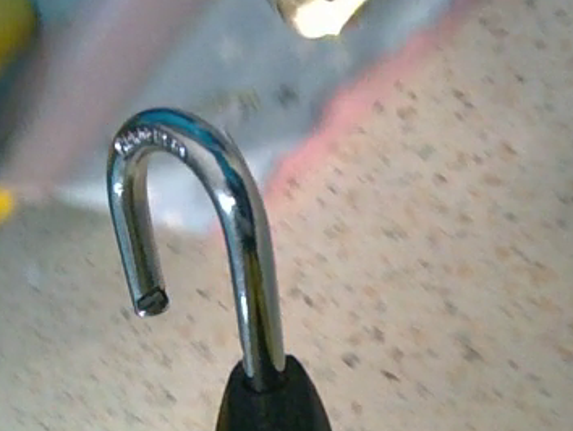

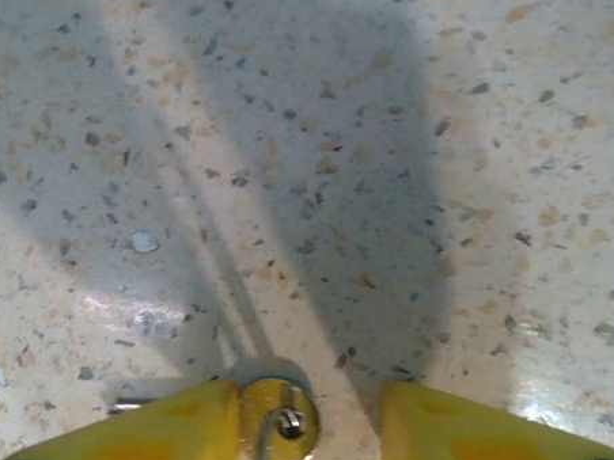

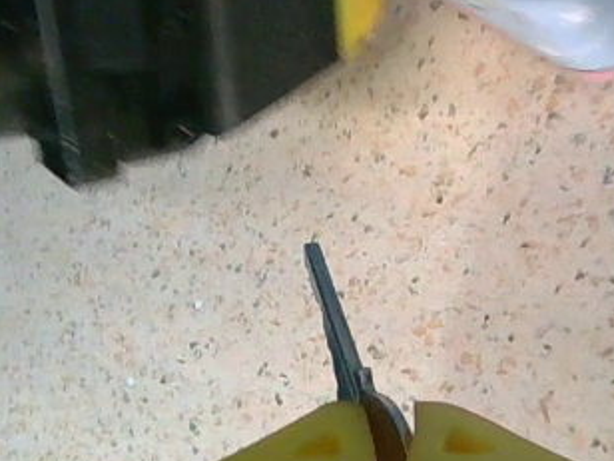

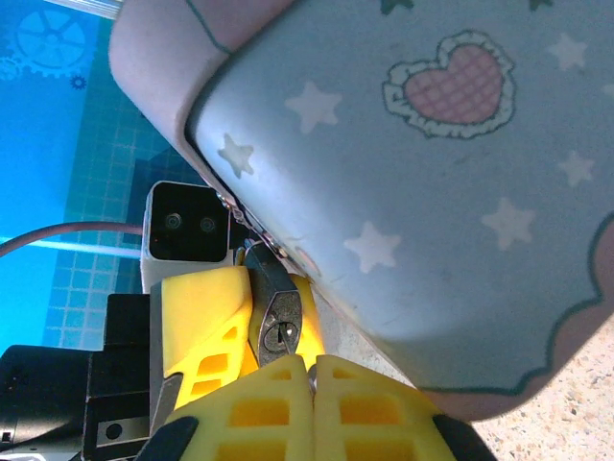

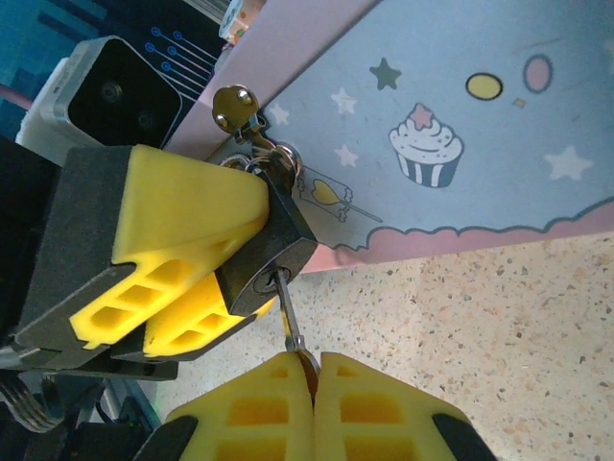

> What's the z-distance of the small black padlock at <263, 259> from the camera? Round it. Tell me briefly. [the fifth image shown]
Close to 10 centimeters.
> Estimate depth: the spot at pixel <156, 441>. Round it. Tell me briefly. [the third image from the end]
Roughly 27 centimeters.
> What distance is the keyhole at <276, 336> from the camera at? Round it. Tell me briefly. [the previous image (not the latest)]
Maybe 11 centimeters.
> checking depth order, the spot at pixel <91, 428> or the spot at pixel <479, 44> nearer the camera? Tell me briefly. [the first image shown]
The spot at pixel <479, 44> is nearer.
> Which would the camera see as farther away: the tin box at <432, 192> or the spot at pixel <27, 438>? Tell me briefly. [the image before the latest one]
I think the spot at pixel <27, 438>.
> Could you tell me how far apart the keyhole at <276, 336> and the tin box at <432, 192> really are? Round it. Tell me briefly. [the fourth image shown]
roughly 8 centimeters
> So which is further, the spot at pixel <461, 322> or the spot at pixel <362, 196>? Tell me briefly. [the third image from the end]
Probably the spot at pixel <362, 196>.
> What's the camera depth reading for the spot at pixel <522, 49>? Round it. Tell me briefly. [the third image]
20 centimeters or so.
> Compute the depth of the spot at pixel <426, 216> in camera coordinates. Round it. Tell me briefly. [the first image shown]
It's 15 centimeters away.
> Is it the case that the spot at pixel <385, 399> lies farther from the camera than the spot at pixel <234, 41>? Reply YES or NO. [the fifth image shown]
NO
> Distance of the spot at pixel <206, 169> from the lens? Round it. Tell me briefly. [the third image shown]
29 centimeters, roughly.
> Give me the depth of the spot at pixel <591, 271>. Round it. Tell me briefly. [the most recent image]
Maybe 13 centimeters.
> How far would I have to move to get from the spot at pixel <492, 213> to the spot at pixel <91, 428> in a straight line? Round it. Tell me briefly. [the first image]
Roughly 16 centimeters.
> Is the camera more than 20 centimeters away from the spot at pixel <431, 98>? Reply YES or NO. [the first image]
NO
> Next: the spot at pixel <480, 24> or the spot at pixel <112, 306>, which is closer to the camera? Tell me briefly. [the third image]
That would be the spot at pixel <480, 24>.
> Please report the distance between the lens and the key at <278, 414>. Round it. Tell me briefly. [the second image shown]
10 centimeters, roughly.
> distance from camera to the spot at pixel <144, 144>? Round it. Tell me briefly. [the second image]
I'd say 9 centimeters.
